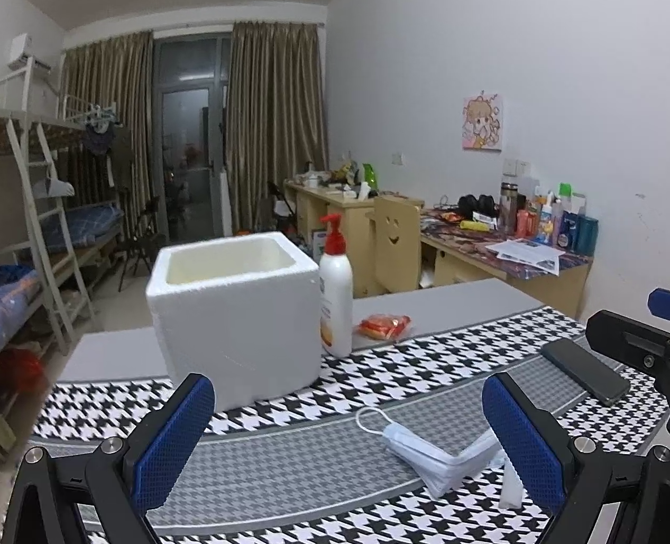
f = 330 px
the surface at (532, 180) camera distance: 1.200 meters
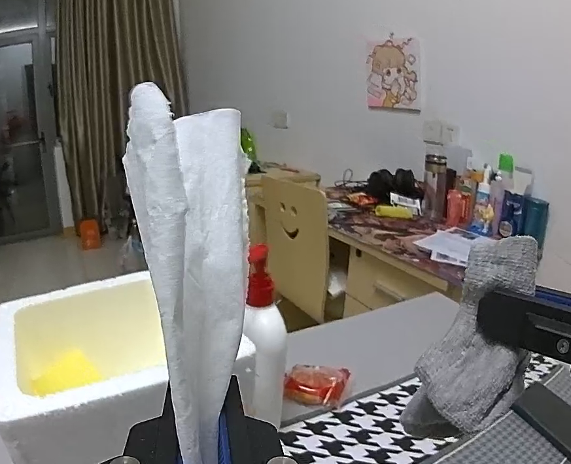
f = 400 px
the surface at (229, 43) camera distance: 2.724 meters
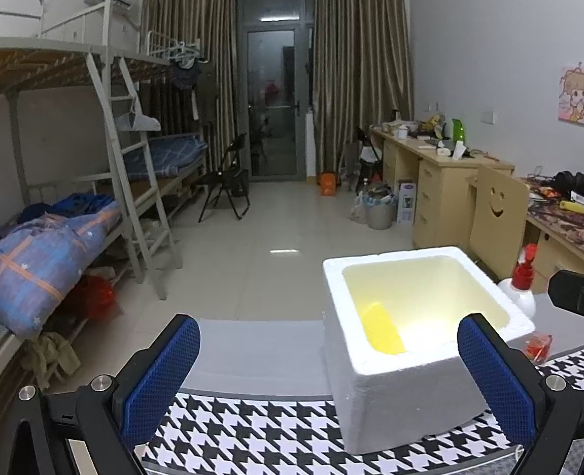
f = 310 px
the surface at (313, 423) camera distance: 0.325 meters
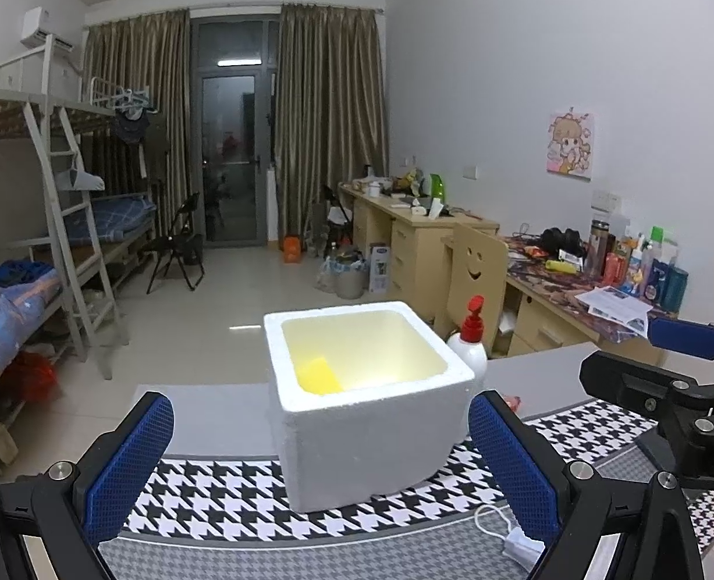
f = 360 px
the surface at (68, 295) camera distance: 1.434 meters
